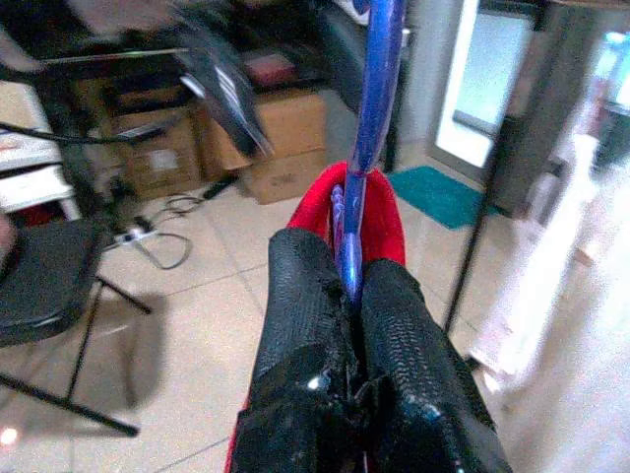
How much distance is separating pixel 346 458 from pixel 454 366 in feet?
0.070

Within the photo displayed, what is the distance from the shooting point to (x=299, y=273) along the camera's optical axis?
73 millimetres

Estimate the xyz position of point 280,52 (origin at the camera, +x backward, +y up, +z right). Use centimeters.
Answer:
(-17.0, 7.7, -1.4)

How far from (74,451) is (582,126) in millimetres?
1177

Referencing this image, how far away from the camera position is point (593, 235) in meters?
0.451

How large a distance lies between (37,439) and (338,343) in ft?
3.902

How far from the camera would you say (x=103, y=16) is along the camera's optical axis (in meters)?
0.223

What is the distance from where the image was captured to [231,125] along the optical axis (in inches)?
4.84

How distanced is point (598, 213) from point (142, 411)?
102.6 centimetres

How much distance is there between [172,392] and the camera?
1.016 meters

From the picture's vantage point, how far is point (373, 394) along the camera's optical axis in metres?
0.059

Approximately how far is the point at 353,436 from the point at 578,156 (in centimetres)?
58.5

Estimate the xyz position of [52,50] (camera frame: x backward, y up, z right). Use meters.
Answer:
(-0.235, 0.107, -0.154)

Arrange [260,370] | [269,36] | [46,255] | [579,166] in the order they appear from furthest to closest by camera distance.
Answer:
[46,255], [579,166], [269,36], [260,370]

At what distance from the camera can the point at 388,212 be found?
0.118m

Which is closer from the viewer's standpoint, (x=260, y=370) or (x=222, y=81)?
(x=260, y=370)

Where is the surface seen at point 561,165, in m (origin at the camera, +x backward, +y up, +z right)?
(-0.564, 0.095, 0.355)

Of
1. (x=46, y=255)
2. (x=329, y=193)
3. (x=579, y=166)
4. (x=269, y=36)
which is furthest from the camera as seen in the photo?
(x=46, y=255)

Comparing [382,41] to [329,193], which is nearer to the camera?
[382,41]

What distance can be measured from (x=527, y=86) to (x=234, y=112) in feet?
1.938

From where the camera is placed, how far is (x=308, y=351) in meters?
0.059

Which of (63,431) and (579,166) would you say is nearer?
(579,166)

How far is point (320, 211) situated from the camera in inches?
4.52
